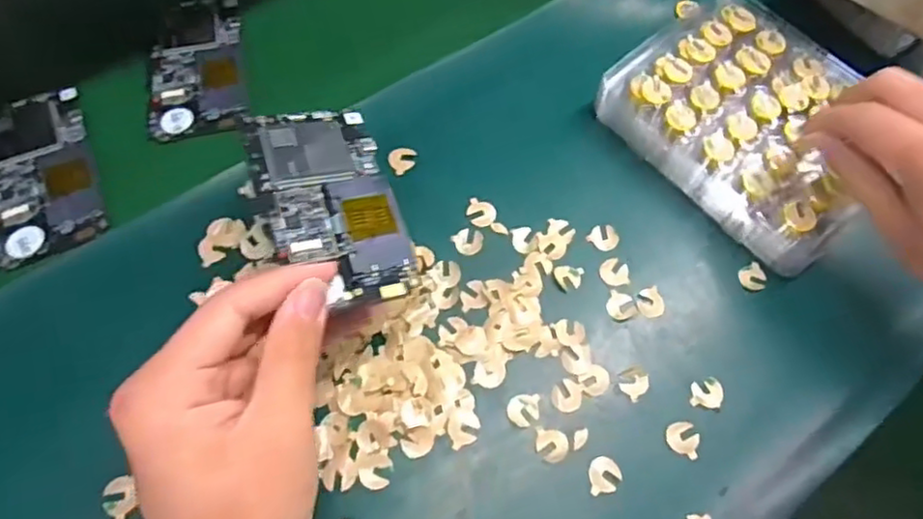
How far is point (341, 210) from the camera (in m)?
0.33
